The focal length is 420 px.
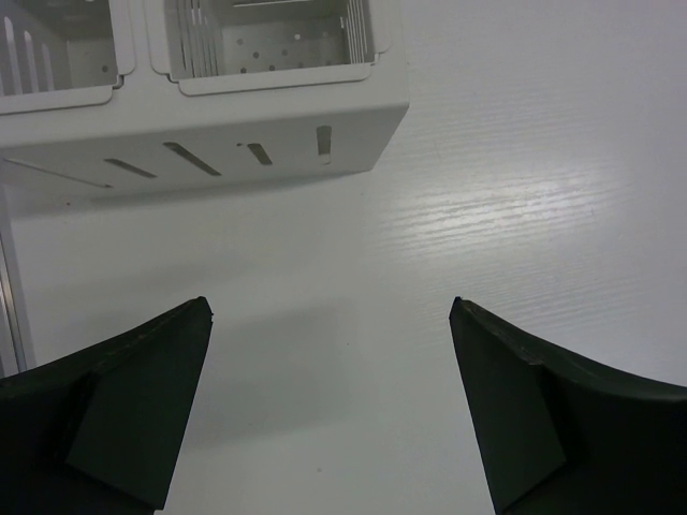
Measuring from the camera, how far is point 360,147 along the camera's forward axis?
0.690 feet

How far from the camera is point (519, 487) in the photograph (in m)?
0.093

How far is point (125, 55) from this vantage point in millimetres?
147

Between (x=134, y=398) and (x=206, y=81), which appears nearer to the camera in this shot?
(x=134, y=398)

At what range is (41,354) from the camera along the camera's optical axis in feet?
0.893

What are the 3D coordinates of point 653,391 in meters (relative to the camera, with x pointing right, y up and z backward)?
(0.049, -0.021, -0.066)

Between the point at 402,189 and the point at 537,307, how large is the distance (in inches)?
4.83

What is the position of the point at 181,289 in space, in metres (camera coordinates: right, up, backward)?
(-0.109, -0.021, -0.276)

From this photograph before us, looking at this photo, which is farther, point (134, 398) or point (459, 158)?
point (459, 158)

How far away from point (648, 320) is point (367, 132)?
0.247 m

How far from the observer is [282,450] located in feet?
0.916

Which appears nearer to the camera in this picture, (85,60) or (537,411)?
(537,411)

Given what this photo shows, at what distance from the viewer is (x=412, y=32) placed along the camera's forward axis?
0.927 feet

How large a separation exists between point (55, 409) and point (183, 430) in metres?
0.061

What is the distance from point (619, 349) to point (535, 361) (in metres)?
0.252

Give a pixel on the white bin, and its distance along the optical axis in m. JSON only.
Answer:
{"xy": [214, 129], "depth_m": 0.155}

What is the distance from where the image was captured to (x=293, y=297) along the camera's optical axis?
0.279m

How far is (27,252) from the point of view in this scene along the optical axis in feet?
0.892
